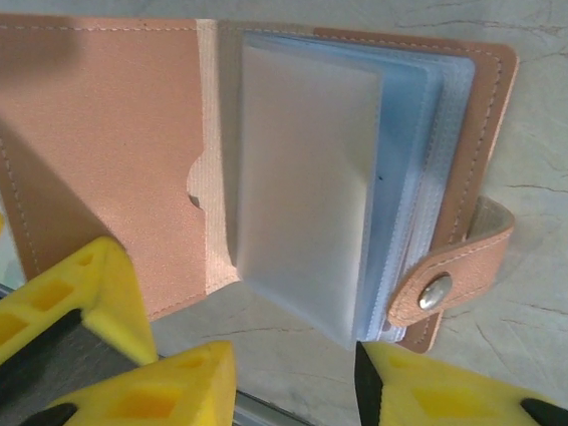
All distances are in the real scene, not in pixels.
A straight line from the spot at pixel (x=320, y=145) to the spot at pixel (x=384, y=89) would be 1.0 inches long.
Of the spot at pixel (x=152, y=313) and the spot at pixel (x=384, y=89), the camera is farther from the spot at pixel (x=152, y=313).
The depth of the spot at pixel (x=323, y=54) is 4.2 inches.
The camera's distance to the spot at pixel (x=320, y=145) comes out to 4.5 inches.
The distance from the camera to the spot at pixel (x=29, y=282) is 4.1 inches.
In the comparison between the spot at pixel (x=94, y=2) and the spot at pixel (x=333, y=129), the closer to the camera is the spot at pixel (x=333, y=129).
